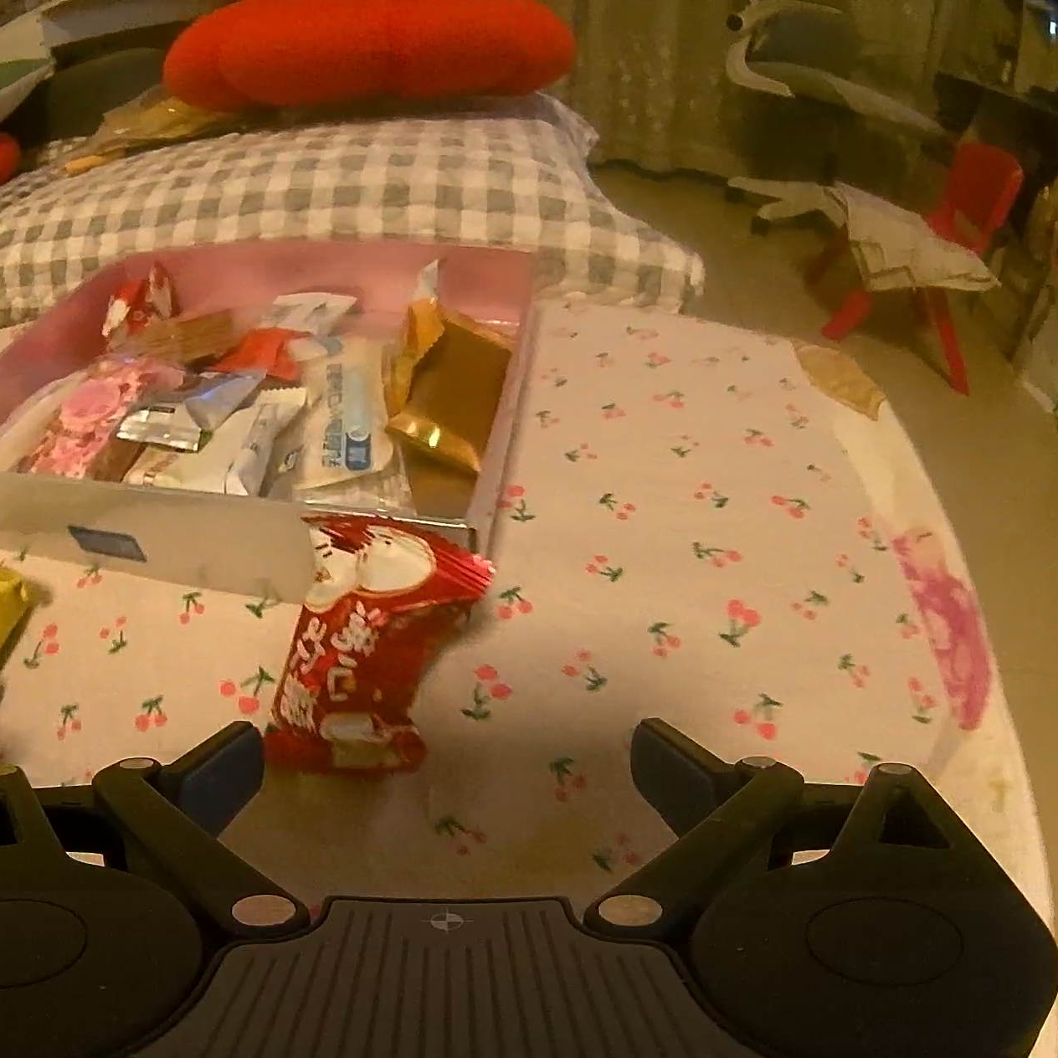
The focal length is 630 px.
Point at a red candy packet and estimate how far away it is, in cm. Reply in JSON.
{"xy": [388, 594], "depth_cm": 15.2}
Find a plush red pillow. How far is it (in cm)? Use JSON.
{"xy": [481, 58], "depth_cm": 36.3}
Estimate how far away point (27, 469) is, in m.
0.213
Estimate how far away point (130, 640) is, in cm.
19.1
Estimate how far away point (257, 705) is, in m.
0.177
